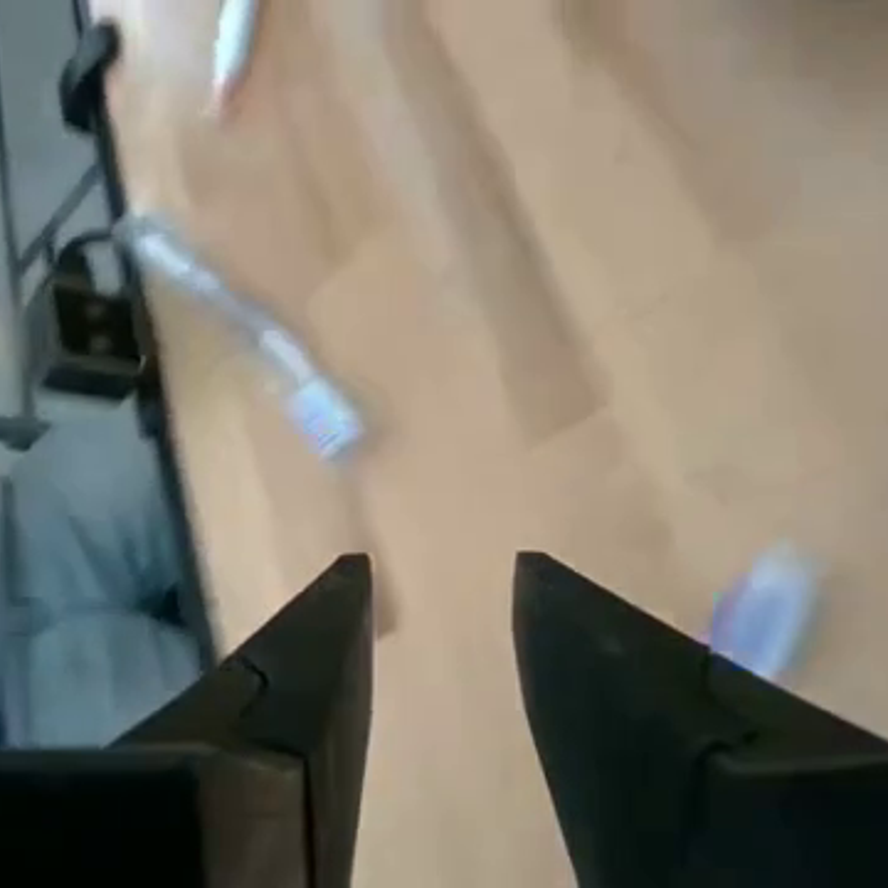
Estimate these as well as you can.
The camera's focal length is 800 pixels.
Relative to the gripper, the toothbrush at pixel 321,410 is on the left.
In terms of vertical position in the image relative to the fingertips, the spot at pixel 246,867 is further down.
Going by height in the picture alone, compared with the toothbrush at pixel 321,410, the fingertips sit lower.
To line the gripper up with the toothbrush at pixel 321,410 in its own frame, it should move 2.5 centimeters left and 3.2 centimeters down.
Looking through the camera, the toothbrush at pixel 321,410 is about 28.5 centimeters away.
